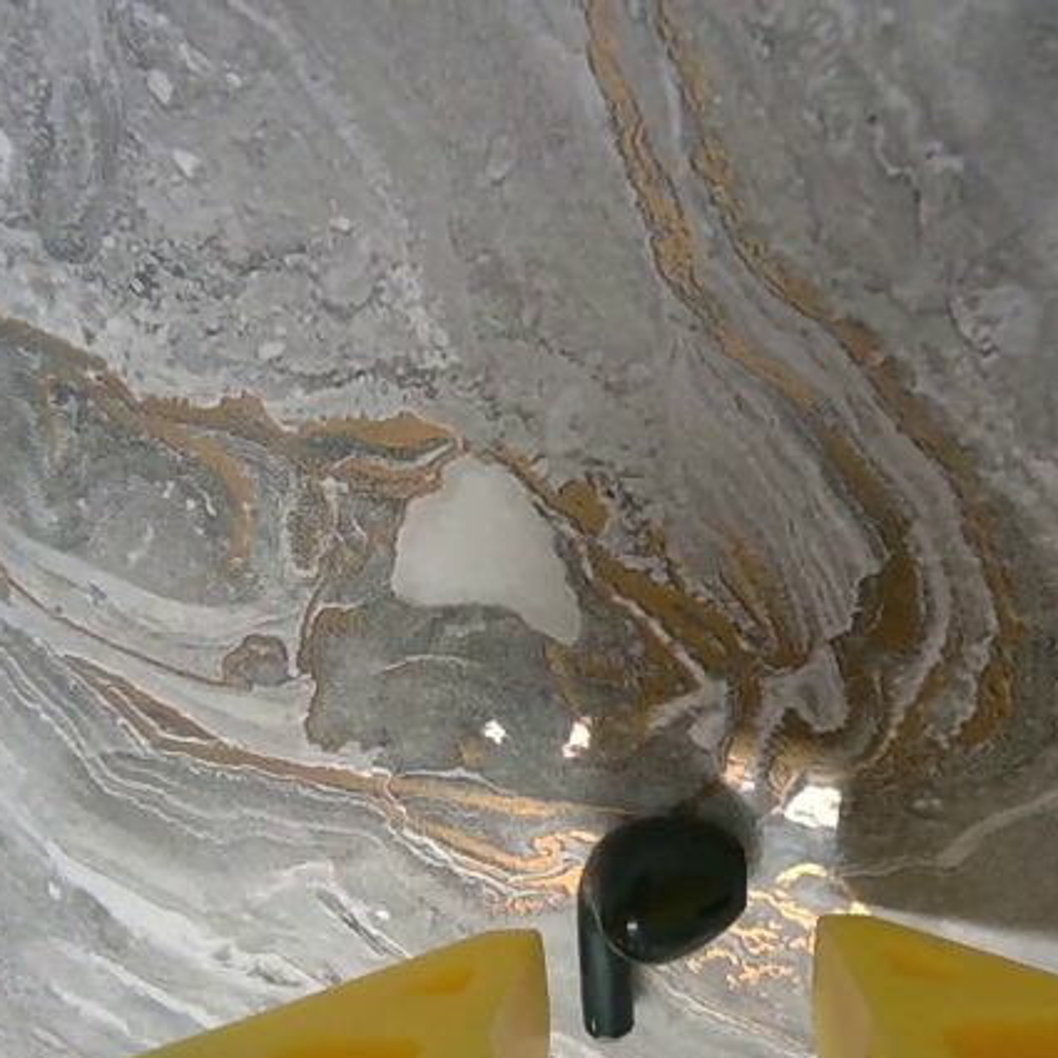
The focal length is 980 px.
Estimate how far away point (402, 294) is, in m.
0.093
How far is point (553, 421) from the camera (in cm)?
9.3
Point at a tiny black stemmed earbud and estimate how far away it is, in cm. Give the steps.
Location: (660, 889)
Edges: (587, 863), (683, 954)
Apparent size = √((683 − 587)² + (954 − 863)²) = 132 px
Actual size ≈ 1.3 cm
Distance from the camera = focal length × actual size / apparent size = 980 × 1.3 / 132 = 9.7 cm
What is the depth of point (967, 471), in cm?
8.5
